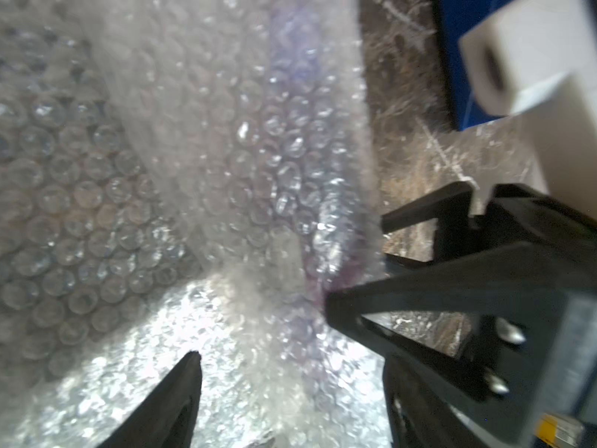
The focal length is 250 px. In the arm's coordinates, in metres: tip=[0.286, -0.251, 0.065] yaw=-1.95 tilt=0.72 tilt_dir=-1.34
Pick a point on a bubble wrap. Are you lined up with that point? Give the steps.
Bubble wrap: pixel (124, 297)
Going straight down, the gripper lands at: (235, 315)
Gap right in the picture ≈ -0.050 m
Gap up in the picture ≈ 0.019 m
Picture right, in the arm's axes = (cos(yaw), sin(yaw)) = (cos(-1.95), sin(-1.95)) = (-0.370, -0.929)
Picture up, in the arm's axes = (-sin(yaw), cos(yaw)) = (0.929, -0.370)
Move = gap right × picture right + gap up × picture up = -0.050 × (-0.370, -0.929) + 0.019 × (0.929, -0.370) = (0.036, 0.039) m
New position = tip + move = (0.286, -0.251) + (0.036, 0.039) = (0.322, -0.212) m
Distance to move = √(0.036² + 0.039²) = 0.053 m
Lined up (within 0.02 m)? 0.053 ≥ 0.02, so no
